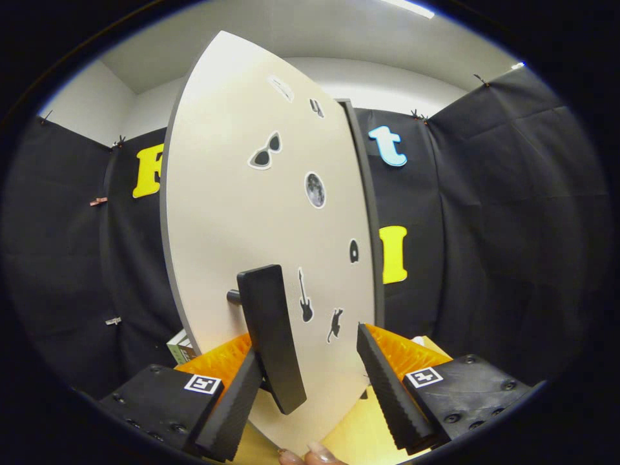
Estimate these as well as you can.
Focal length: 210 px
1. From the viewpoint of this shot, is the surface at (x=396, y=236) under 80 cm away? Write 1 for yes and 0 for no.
0
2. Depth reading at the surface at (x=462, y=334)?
89.5 cm
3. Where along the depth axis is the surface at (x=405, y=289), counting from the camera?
106.8 cm
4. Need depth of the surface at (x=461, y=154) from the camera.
88.3 cm
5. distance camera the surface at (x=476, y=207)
86.2 cm
